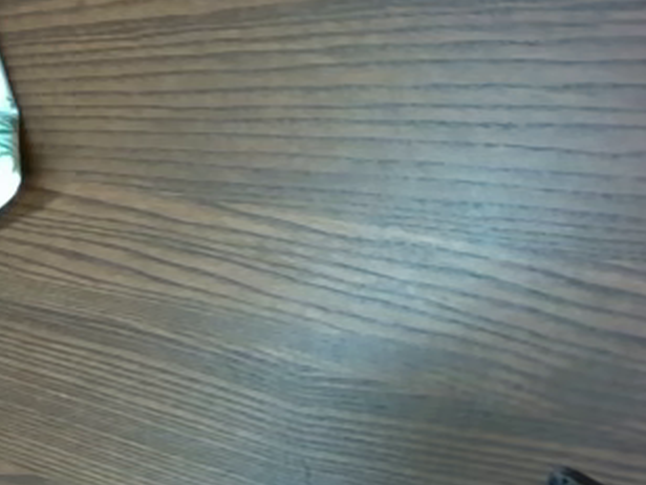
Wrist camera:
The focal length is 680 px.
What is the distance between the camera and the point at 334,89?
About 34.6 centimeters from the camera.
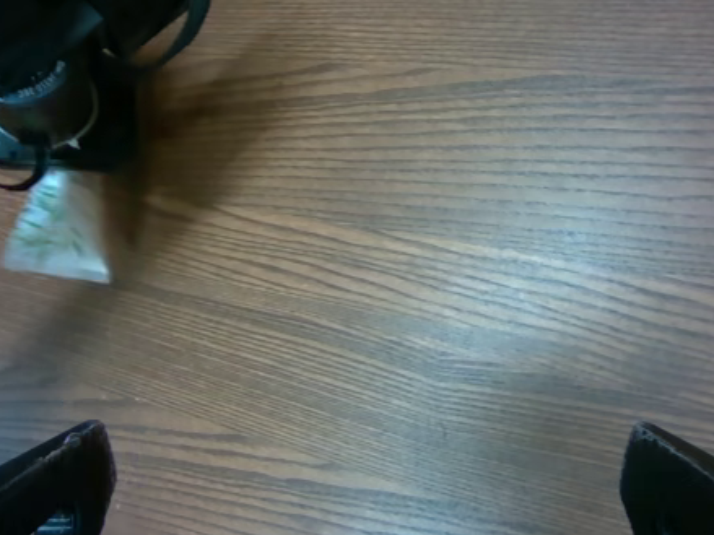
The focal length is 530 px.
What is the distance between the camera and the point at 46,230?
About 46.4 centimeters from the camera.
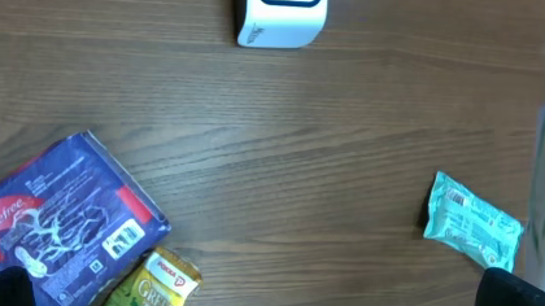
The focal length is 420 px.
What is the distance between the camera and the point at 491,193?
About 57.2 centimeters from the camera.
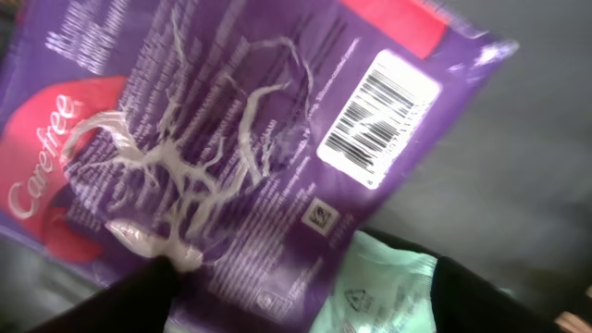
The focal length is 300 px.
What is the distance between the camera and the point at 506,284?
About 13.9 centimeters from the camera.
